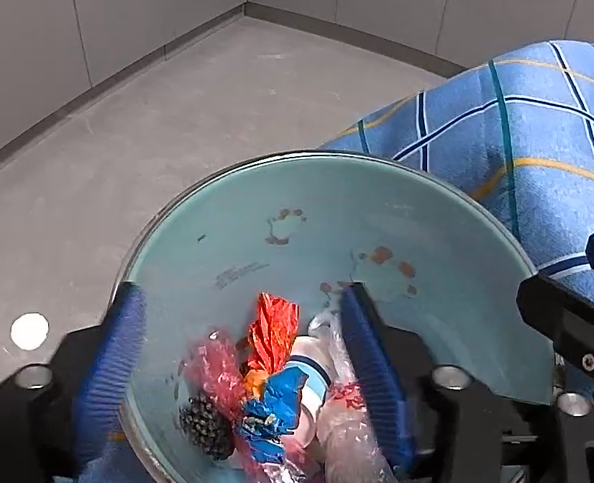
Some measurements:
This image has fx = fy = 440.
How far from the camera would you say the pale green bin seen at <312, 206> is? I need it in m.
About 0.288 m.
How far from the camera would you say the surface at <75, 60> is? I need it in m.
About 1.054 m.
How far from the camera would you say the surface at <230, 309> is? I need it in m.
About 0.311 m.
